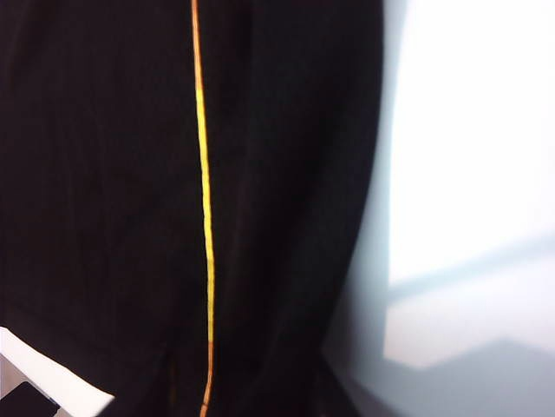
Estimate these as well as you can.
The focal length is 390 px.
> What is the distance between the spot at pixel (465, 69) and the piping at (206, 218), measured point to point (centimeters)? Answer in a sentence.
I get 8.9 cm.
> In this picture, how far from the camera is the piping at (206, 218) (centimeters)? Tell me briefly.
13.3 cm from the camera.
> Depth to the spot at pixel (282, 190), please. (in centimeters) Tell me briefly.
Maybe 10.3 cm.
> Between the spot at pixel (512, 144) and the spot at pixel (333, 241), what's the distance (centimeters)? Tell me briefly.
roughly 4.4 cm
